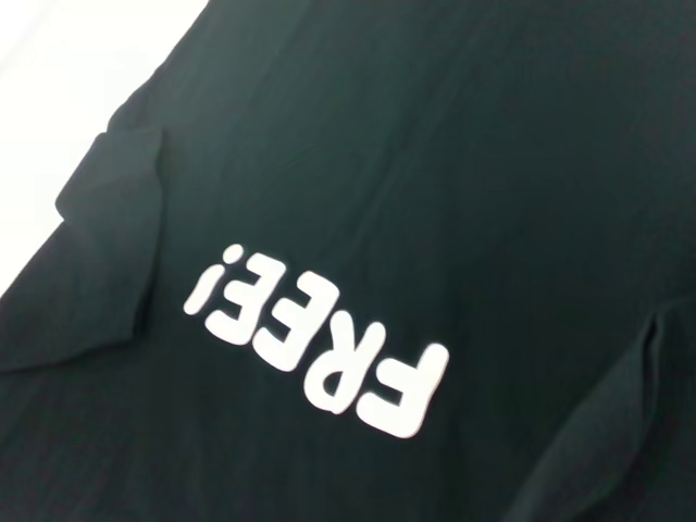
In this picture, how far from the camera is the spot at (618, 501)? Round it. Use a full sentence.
The distance between the lens and the spot at (618, 501) is 0.25 m.
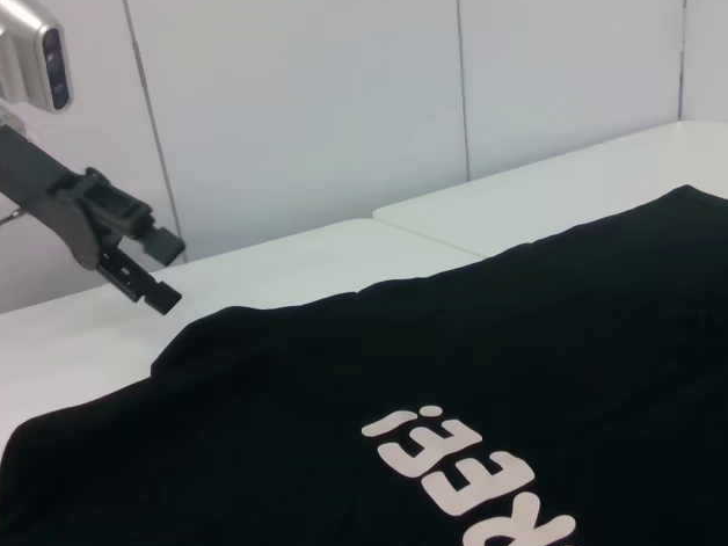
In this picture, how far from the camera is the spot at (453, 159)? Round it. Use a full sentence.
The distance between the lens and the spot at (453, 159) is 0.94 m.
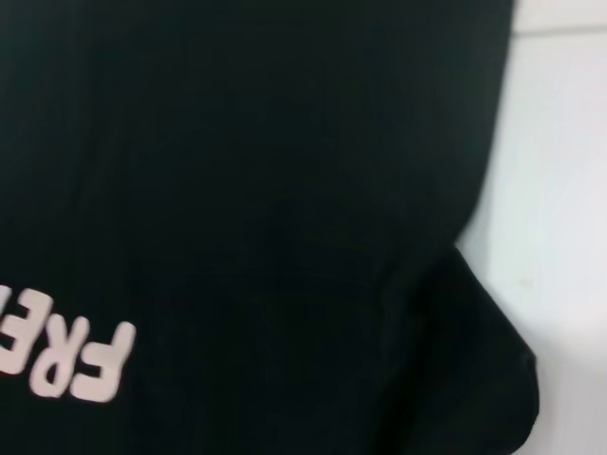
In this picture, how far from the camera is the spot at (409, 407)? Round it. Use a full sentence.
The distance between the lens and the spot at (409, 407) is 0.26 m.
